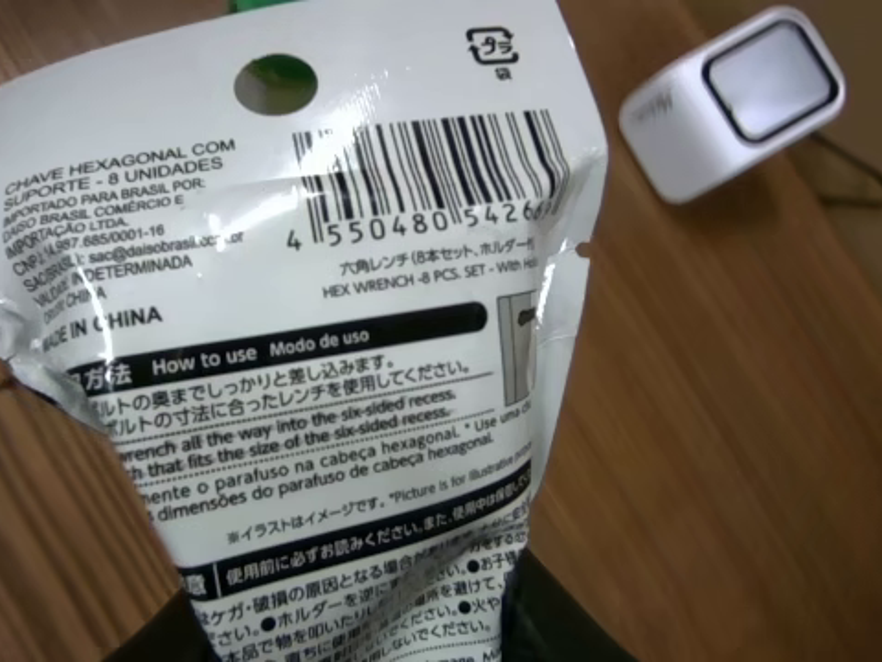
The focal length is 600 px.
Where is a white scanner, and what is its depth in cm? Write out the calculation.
Pixel: (737, 96)
Edges: (699, 48), (763, 157)
Span in the image = sqrt((763 - 699)^2 + (157 - 48)^2) = 126 px
True span: about 8.9 cm
Distance from the camera = focal length * true span / span in the image = 600 * 8.9 / 126 = 42.4 cm
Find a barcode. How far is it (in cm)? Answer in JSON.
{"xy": [429, 170], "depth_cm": 6.4}
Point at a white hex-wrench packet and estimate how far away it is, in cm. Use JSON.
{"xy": [293, 315], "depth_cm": 6.0}
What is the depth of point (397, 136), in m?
0.065
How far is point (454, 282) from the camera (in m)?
0.063
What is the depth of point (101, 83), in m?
0.067
